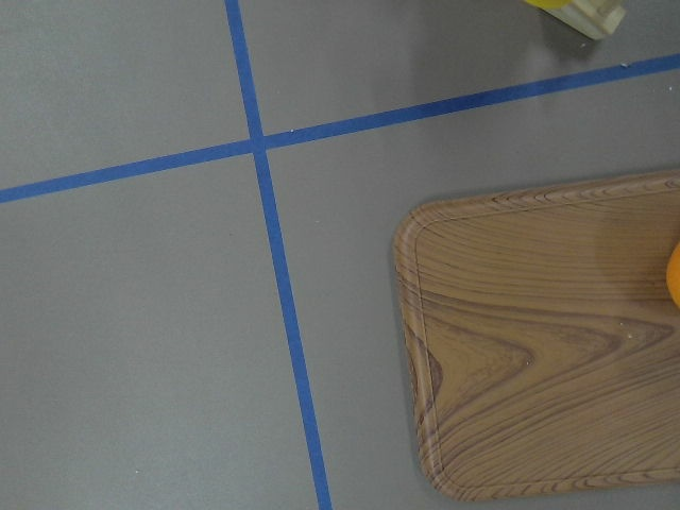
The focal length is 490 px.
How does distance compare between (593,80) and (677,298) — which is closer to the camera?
(677,298)

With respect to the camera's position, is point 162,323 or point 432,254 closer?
point 432,254

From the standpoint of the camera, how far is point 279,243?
1.202ft

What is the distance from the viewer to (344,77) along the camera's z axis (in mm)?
357

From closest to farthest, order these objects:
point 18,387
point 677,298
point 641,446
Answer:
point 677,298 < point 641,446 < point 18,387

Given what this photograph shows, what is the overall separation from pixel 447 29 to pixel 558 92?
90 millimetres

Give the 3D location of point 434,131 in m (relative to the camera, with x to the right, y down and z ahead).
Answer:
(0.067, -0.090, 0.354)

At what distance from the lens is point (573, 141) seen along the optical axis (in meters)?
0.347

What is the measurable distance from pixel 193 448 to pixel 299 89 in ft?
0.928

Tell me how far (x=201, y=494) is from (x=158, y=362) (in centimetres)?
10.7

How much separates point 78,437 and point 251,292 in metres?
0.181

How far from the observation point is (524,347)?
34.2 cm

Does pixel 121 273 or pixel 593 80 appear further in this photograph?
pixel 121 273

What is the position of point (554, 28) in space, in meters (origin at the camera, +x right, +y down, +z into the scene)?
(0.149, -0.160, 0.343)

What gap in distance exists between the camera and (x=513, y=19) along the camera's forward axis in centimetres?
34.4

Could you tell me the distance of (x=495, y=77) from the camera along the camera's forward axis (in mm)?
348

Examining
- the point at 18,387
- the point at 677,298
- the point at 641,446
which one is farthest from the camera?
the point at 18,387

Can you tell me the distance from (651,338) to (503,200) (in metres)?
0.138

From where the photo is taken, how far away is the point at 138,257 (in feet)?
1.232

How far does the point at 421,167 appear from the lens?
0.356 meters

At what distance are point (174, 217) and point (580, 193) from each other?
29.1cm

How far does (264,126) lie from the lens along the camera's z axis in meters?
0.363

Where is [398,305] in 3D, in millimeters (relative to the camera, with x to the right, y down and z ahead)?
(43, 35, 357)
